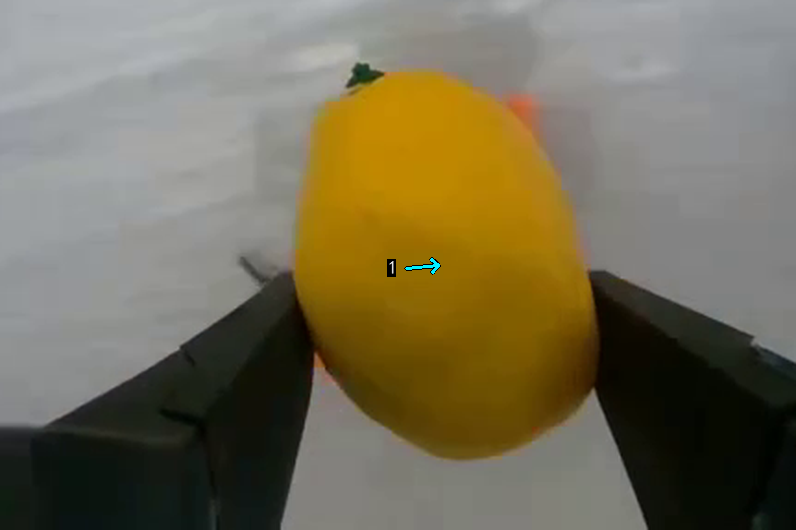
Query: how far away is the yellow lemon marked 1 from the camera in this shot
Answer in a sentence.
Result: From the viewpoint of this photo, the yellow lemon marked 1 is 8.0 cm away.
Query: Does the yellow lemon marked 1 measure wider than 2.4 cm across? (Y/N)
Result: Y.
